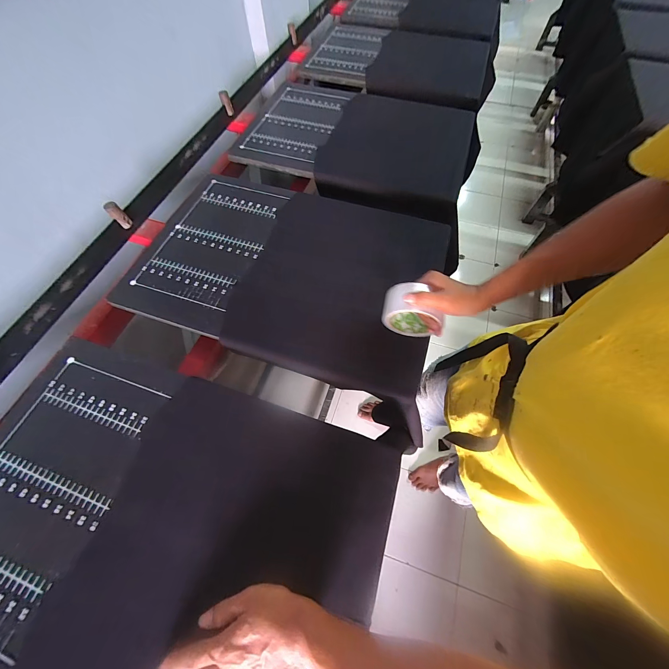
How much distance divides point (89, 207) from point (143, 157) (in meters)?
0.31

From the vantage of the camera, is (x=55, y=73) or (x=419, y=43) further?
(x=419, y=43)

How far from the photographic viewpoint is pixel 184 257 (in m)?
0.57

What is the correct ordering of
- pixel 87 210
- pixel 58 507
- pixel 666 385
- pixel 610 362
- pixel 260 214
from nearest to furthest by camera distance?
1. pixel 666 385
2. pixel 610 362
3. pixel 58 507
4. pixel 260 214
5. pixel 87 210

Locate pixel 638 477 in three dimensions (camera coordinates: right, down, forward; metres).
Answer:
(0.214, 0.100, 0.197)

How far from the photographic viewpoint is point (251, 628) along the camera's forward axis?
29.6 cm

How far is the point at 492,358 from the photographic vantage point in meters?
0.41

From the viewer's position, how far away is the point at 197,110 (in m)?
1.07

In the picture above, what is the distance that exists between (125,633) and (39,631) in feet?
0.34

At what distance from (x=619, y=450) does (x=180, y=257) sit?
0.69 metres

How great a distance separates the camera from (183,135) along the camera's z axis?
1139 millimetres

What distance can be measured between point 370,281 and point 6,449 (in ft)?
2.09

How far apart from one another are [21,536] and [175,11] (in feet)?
4.03

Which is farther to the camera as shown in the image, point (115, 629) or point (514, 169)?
point (514, 169)

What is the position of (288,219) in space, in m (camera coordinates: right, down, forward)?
(-0.100, -0.253, 0.616)

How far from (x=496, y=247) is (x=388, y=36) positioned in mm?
1084

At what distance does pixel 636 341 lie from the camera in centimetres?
20.1

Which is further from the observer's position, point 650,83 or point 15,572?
point 650,83

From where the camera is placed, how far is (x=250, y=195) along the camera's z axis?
0.65 metres

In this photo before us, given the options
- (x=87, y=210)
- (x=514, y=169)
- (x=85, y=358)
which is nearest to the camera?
(x=85, y=358)

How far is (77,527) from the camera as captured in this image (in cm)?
37.1

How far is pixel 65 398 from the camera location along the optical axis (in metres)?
0.45

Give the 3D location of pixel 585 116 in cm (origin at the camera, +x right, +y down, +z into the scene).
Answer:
(91.0, -79.1, 101.8)
